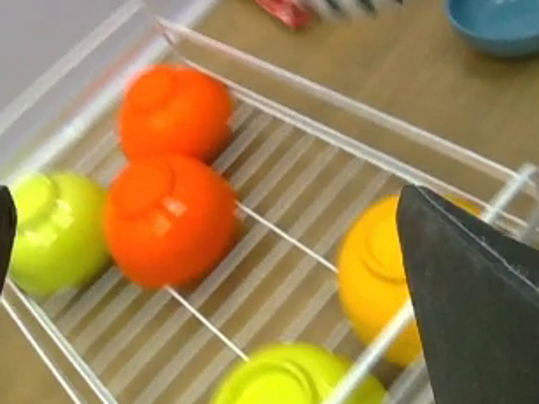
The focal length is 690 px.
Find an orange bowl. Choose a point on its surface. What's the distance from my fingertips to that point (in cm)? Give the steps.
Where the fingertips would meet: pixel (202, 205), depth ≈ 14.9 cm
Orange bowl: pixel (170, 207), depth ≈ 50.5 cm
Forward = object depth − fingertip depth = 50.5 − 14.9 = 35.6 cm
Right of the fingertips ≈ -3.9 cm
Down from the fingertips ≈ 4.6 cm
Total distance = √(forward² + right² + down²) = √(35.6² + (-3.9)² + 4.6²) = 36.1 cm
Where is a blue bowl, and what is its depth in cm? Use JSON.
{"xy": [517, 4], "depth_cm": 59.6}
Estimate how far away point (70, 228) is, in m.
0.55
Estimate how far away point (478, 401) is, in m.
0.10
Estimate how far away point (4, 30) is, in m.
0.72
